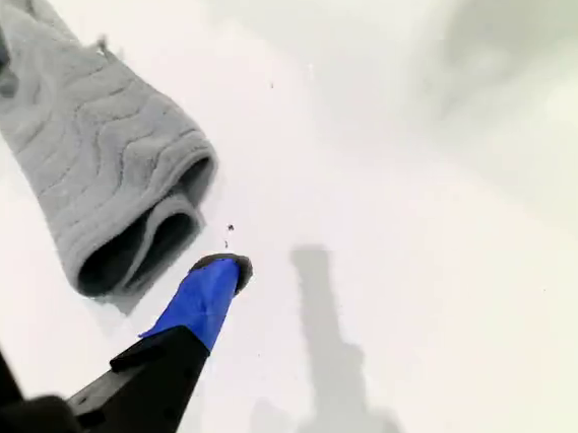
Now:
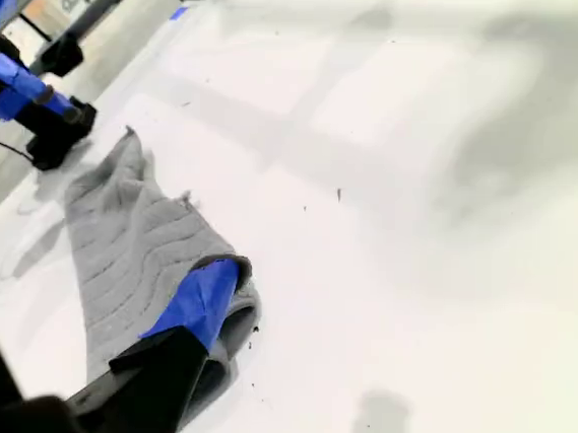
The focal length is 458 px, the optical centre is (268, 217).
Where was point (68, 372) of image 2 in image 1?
[46, 264]
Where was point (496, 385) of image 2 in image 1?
[477, 292]
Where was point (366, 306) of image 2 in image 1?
[350, 208]
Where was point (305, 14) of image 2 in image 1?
out of view
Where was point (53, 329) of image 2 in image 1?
[19, 218]
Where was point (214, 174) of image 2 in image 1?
[172, 42]
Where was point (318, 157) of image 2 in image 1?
[293, 27]
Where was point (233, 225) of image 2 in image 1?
[200, 109]
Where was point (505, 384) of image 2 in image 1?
[486, 292]
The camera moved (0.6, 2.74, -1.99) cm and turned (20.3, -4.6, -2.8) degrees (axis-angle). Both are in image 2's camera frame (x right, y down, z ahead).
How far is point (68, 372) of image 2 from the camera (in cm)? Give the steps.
Same point in image 1: (46, 264)
Lens distortion: small
With the camera's turn undone = (46, 264) rotated by (-20.3, 4.6, 2.8) degrees = (64, 425)
Shift in y = 425 - 372 = 53 px
Pixels from centre = 425 - 217 = 208 px
Depth = (focal length · move down - pixels from centre · move ahead) / shift = (458 · 2.74 - 208 · (-1.99)) / 53 = (1254.92 - (-413.92)) / 53 = 1668.84 / 53 = 31.5 cm
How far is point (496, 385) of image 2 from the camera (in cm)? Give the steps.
Same point in image 1: (477, 292)
Lens distortion: small
With the camera's turn undone = (477, 292) rotated by (-20.3, 4.6, 2.8) degrees = (549, 499)
Shift in y = 499 - 385 = 114 px
Pixels from centre = 499 - 217 = 282 px
Depth = (focal length · move down - pixels from centre · move ahead) / shift = (458 · 2.74 - 282 · (-1.99)) / 114 = (1254.92 - (-561.18)) / 114 = 1816.1 / 114 = 15.9 cm
